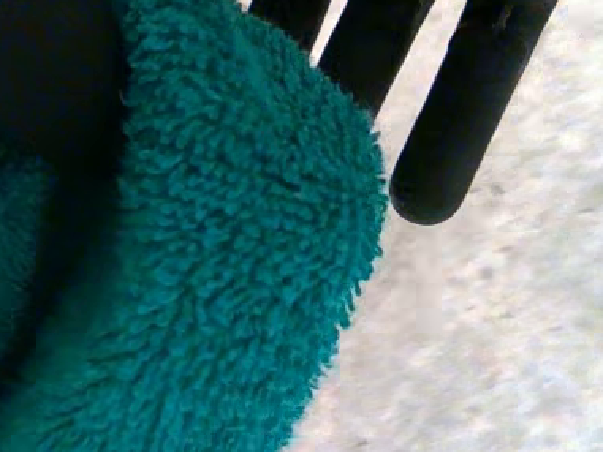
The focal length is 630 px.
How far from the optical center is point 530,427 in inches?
22.07

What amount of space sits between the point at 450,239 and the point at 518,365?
0.410 feet

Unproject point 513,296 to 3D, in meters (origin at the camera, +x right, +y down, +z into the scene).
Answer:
(0.186, 0.062, 0.578)

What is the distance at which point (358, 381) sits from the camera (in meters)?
0.62

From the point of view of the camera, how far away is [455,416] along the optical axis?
1.915ft

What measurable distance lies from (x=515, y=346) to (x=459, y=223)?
119 millimetres

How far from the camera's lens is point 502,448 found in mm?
567

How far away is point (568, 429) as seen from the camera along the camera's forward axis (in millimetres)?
550

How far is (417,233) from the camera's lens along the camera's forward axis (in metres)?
0.62

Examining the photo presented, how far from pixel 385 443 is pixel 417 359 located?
0.277 ft

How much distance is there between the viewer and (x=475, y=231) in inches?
23.48

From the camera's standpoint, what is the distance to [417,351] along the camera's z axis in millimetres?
603

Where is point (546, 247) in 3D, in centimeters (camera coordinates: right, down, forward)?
(21.4, 1.8, 57.3)

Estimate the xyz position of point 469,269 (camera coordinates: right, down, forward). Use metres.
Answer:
(0.152, 0.040, 0.594)

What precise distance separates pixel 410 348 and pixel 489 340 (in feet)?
0.23

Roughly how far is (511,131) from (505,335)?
0.19 m

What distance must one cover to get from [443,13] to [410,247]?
0.24 meters

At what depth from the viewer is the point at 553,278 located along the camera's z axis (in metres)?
0.57
